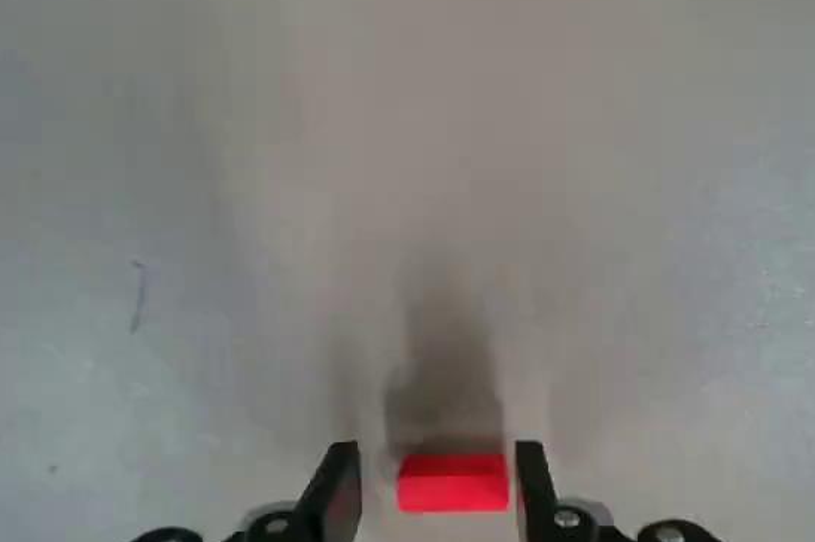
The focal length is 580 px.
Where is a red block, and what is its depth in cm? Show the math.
Pixel: (435, 483)
Endpoints: (453, 454), (453, 511)
Apparent span = 511 - 454 = 57 px
True span: about 1.5 cm
Depth = focal length * true span / apparent span = 580 * 1.5 / 57 = 15.3 cm
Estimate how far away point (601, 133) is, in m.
0.156
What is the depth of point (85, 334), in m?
0.167
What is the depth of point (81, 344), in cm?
16.8
